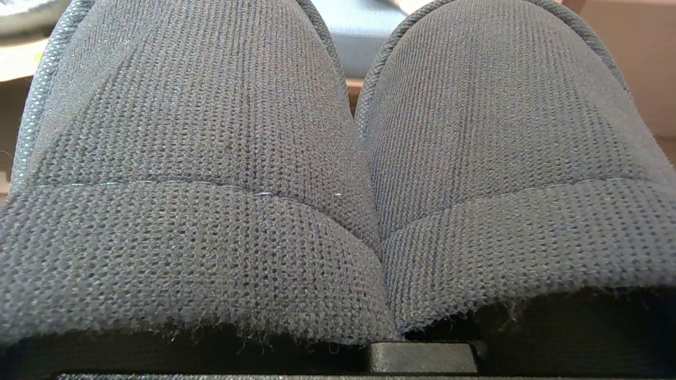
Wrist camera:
**is the spot at <346, 48> further away than 1000 millimeters from cam
Return a boolean.**
false

